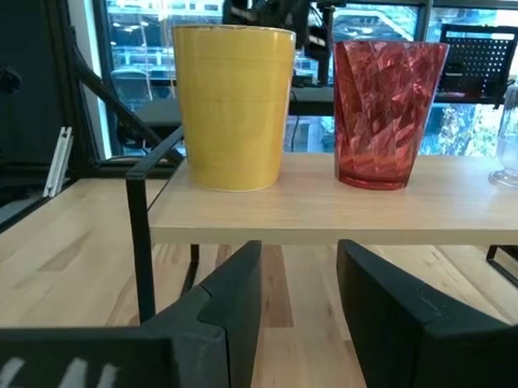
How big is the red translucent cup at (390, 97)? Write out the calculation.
Physical size ≈ 11.5 cm
Opposite edges: (390, 41), (390, 189)
Apparent size = 189 - 41 = 148 px
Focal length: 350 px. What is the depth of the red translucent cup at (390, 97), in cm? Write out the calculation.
Depth = focal length * physical size / apparent size = 350 * 11.5 / 148 = 27.2 cm
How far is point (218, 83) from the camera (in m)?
0.24
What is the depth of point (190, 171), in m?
0.30
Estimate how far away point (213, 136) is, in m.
0.26
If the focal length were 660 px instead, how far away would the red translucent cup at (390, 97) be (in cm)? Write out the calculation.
Depth = focal length * physical size / apparent size = 660 * 11.5 / 148 = 51.3 cm
